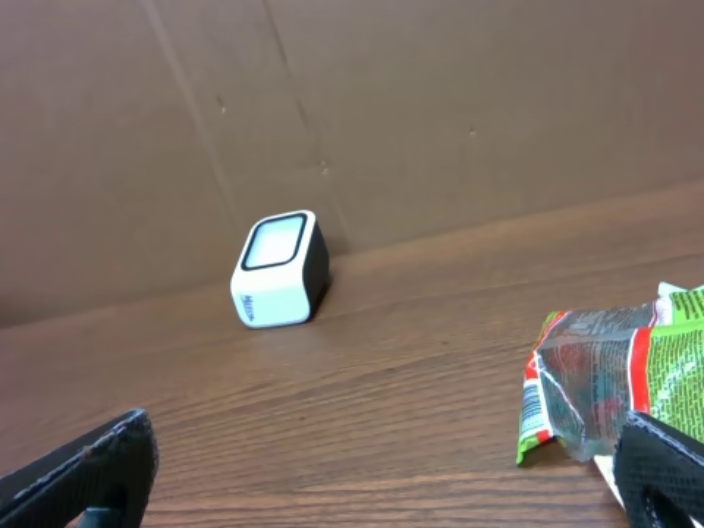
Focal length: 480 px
Say the depth of the scanner seen at (279, 270). Answer: 52.0 cm or so.
Can you estimate how far the scanner seen at (279, 270) is from the packets seen at (666, 365)? Answer: About 37.5 cm, straight-line.
Could you work out the distance between the surface at (33, 452) and the surface at (34, 147)? Answer: Straight line: 42.9 cm.
Which lies at a shorter distance from the camera: the surface at (527, 424) or the packets seen at (666, 365)? Answer: The packets seen at (666, 365) sits closer.
Estimate how far from the lens the surface at (34, 147) is. Answer: Approximately 69.0 cm.
The surface at (566, 112) and the surface at (668, 459): which one is nearer to the camera? Answer: Pretty sure it's the surface at (668, 459).
Can you measure the surface at (3, 72) to the surface at (635, 151)? Answer: About 80.4 cm apart.
